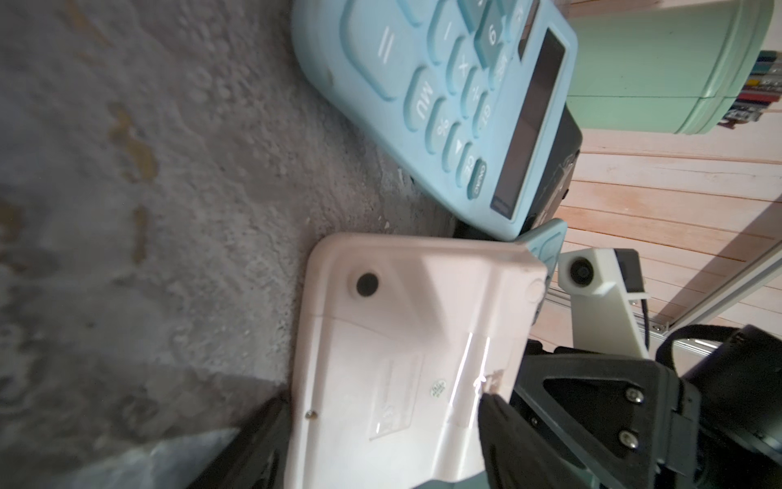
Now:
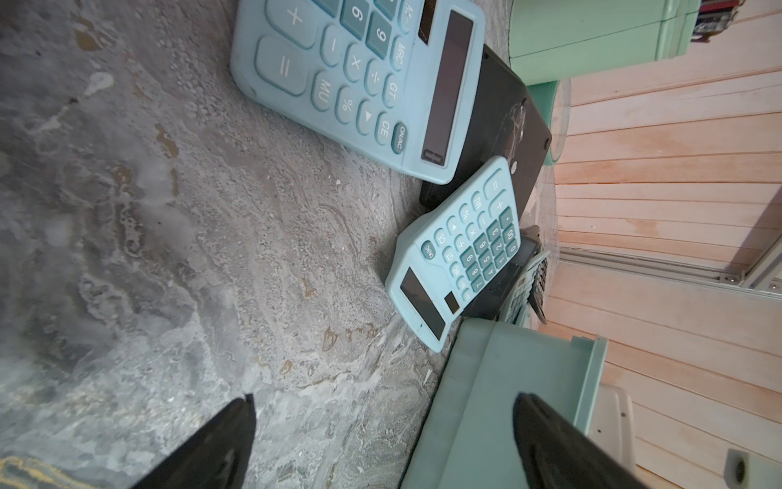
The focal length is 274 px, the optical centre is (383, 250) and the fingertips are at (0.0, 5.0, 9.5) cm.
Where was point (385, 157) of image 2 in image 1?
[457, 203]
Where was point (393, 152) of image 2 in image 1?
[467, 197]
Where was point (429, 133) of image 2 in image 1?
[502, 176]
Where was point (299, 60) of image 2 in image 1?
[404, 41]
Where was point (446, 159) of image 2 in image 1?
[514, 212]
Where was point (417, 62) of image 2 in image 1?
[509, 84]
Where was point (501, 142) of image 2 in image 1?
[548, 193]
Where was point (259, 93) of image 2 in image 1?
[338, 83]
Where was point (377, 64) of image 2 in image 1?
[479, 76]
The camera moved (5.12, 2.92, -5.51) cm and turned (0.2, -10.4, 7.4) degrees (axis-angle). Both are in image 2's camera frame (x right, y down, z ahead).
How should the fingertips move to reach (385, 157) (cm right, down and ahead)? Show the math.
Same point in image 1: (457, 203)
Lens distortion: small
Without the rotation = (457, 203) rotated by (-0.2, 10.4, -7.4) degrees = (506, 188)
Shift in x = 506 - 385 = 121 px
Pixels from centre = 506 - 383 = 123 px
Depth = (focal length · move right - pixels from centre · move ahead) / shift = (274 · 5.12 - 123 · (-5.51)) / 121 = (1402.88 - (-677.73)) / 121 = 2080.61 / 121 = 17.2 cm
Right of the camera ≈ 0.1 cm
Down from the camera ≈ -5.4 cm
Offset = (right, down, depth) - fingertips = (0.1, -5.4, 17.2) - (0.0, 5.0, 9.5) = (0.1, -10.4, 7.7) cm
Between the fingers? no
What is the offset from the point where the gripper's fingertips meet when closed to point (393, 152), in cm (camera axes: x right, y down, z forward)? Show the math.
Same point in image 1: (467, 197)
Lens distortion: small
Without the rotation = (467, 197) rotated by (-0.2, 10.4, -7.4) degrees = (517, 180)
Shift in x = 517 - 393 = 124 px
Pixels from centre = 517 - 383 = 134 px
Depth = (focal length · move right - pixels from centre · move ahead) / shift = (274 · 5.12 - 134 · (-5.51)) / 124 = (1402.88 - (-738.34)) / 124 = 2141.22 / 124 = 17.3 cm
Right of the camera ≈ 0.6 cm
Down from the camera ≈ -5.8 cm
Offset = (right, down, depth) - fingertips = (0.6, -5.8, 17.3) - (0.0, 5.0, 9.5) = (0.6, -10.8, 7.8) cm
Between the fingers? no
